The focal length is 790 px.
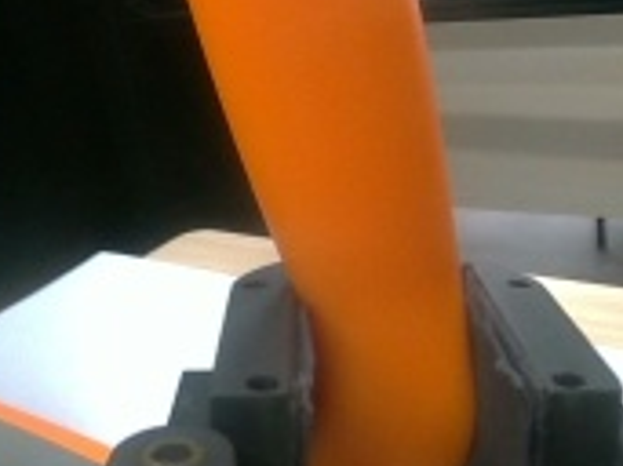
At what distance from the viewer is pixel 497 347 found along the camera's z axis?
86 millimetres

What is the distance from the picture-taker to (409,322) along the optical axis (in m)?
0.090

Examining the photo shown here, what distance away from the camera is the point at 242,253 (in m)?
0.648

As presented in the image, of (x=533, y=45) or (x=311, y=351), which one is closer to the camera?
(x=311, y=351)

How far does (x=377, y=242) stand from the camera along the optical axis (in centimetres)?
8.8

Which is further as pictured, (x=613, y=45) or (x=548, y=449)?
(x=613, y=45)

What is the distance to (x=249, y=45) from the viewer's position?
8.4 cm

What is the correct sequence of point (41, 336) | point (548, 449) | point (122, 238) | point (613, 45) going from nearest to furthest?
1. point (548, 449)
2. point (41, 336)
3. point (613, 45)
4. point (122, 238)

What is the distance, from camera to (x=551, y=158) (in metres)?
1.528

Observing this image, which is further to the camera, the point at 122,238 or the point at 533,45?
the point at 122,238

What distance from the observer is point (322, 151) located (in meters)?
0.085

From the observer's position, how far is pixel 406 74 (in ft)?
0.287

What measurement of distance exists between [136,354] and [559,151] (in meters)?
1.196

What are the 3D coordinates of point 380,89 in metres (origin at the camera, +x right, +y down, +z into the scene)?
(0.007, -0.015, 0.086)

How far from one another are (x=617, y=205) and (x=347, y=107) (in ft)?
4.993

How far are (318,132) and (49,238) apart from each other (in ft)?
5.284

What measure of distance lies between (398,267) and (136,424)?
1.190ft

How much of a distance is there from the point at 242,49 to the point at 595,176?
4.960ft

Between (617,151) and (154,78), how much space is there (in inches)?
34.34

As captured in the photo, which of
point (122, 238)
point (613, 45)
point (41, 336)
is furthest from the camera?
point (122, 238)

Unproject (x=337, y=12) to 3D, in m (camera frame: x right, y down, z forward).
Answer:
(0.003, -0.023, 0.083)

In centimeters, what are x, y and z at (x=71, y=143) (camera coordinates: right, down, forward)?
(-48.7, -18.0, 161.9)

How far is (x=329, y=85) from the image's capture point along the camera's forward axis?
0.084m
